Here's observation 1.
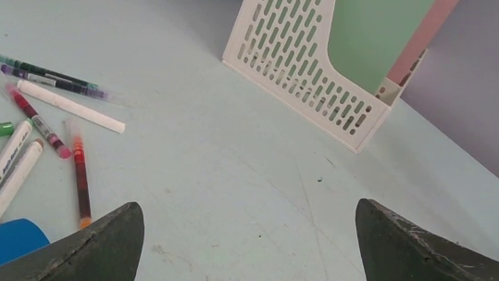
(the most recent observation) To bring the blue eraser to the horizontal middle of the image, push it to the right.
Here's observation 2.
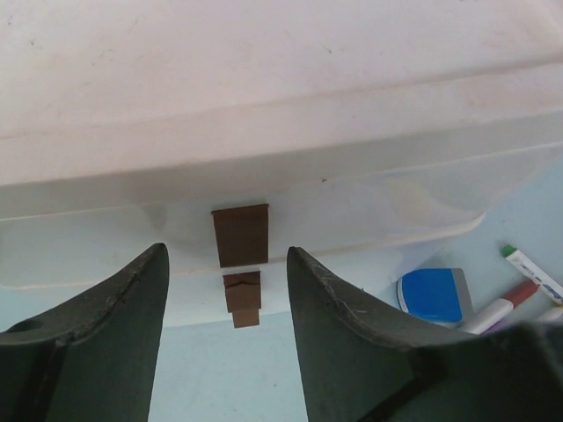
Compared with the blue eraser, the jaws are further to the left in the image.
